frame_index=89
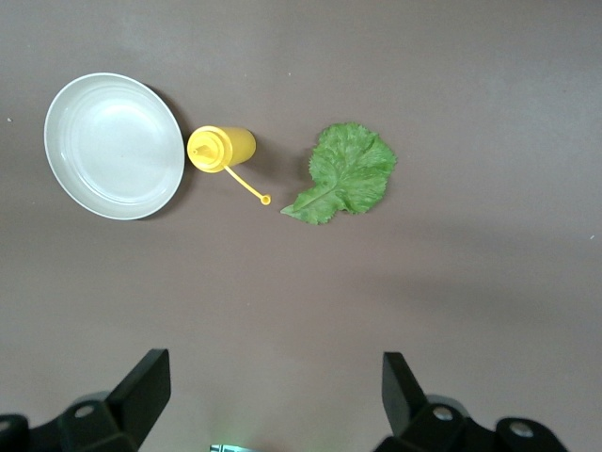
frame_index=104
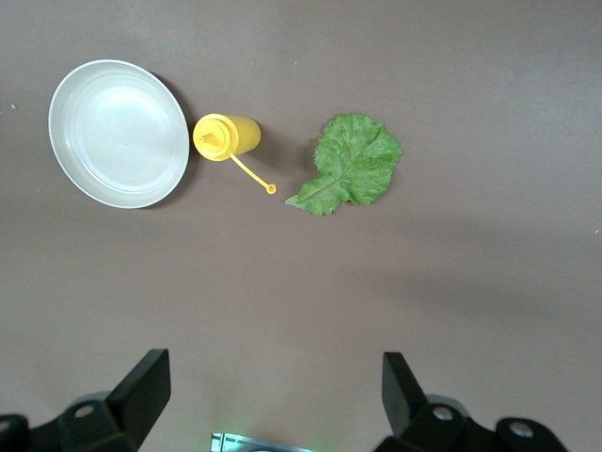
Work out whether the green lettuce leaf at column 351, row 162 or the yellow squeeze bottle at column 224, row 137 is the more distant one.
The green lettuce leaf.
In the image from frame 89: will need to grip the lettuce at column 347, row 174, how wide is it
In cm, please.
Roughly 11.1 cm.
